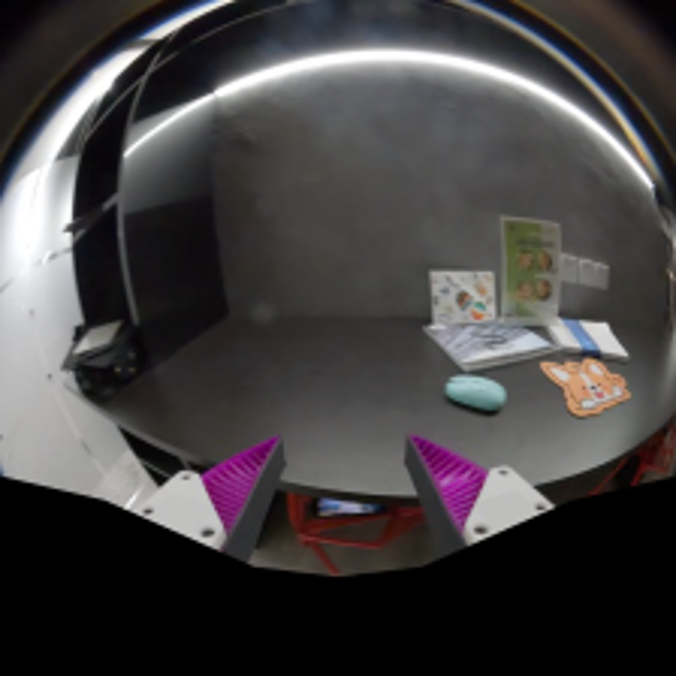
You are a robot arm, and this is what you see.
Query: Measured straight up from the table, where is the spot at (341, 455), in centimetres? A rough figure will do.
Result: 0
